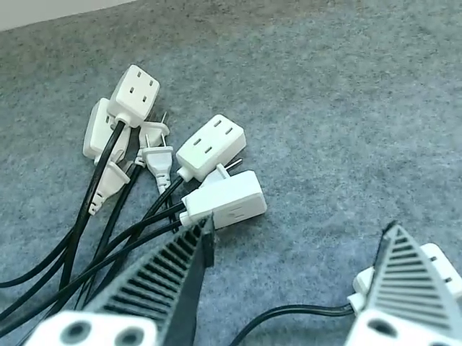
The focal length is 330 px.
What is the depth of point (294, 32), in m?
0.362
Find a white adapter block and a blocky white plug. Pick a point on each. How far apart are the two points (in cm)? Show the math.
White adapter block: pixel (233, 200), depth ≈ 21.2 cm
Blocky white plug: pixel (125, 111), depth ≈ 27.8 cm
Offset across the image ≈ 11.5 cm
Depth offset = 27.8 - 21.2 = 6.6 cm
Straight-line distance = √(offset across the image² + depth offset²) = √(11.5² + 6.6²) = 13.3 cm
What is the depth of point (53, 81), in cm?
38.1
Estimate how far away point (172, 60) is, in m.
0.361
